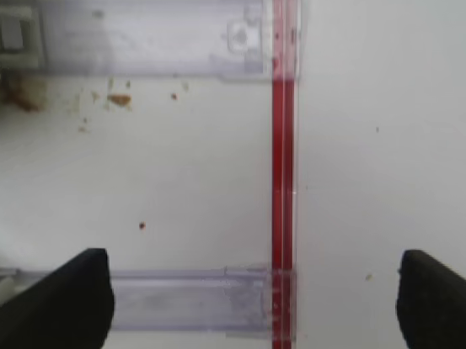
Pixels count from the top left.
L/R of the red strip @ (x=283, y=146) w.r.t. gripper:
right
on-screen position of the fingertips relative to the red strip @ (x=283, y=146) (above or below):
below
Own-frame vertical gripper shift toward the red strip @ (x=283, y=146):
up
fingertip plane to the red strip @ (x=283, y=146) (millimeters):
87
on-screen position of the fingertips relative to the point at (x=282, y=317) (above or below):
above
